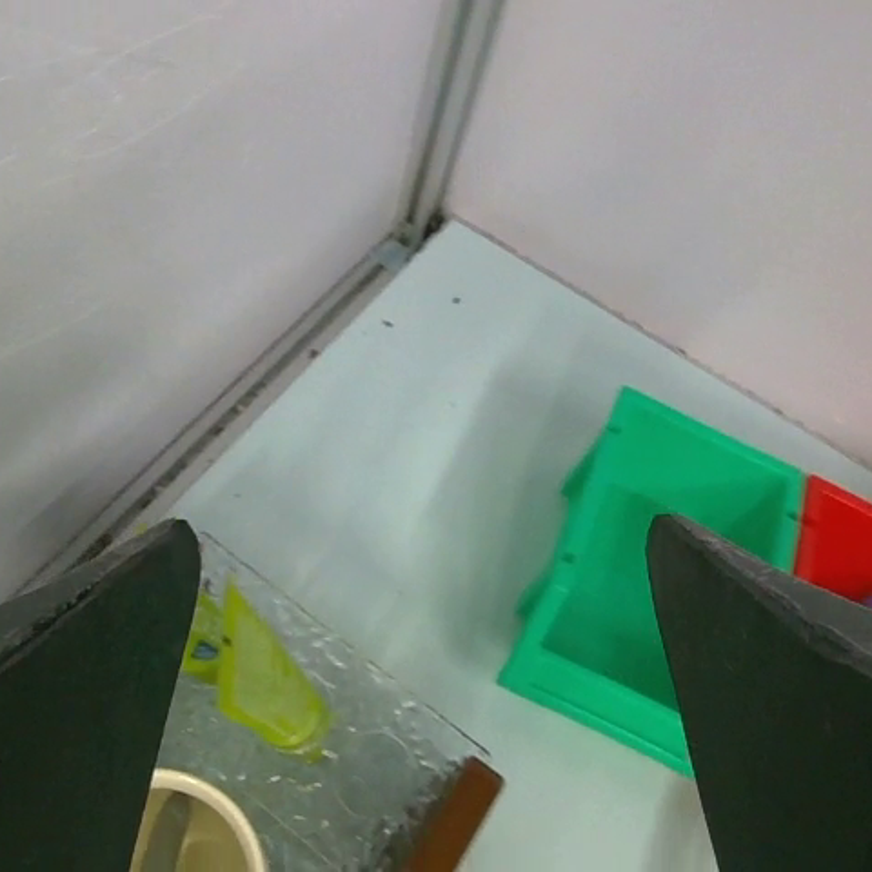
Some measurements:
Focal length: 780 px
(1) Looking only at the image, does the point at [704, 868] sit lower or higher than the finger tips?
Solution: lower
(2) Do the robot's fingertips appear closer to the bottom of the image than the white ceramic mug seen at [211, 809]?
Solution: no
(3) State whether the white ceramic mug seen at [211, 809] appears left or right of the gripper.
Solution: left
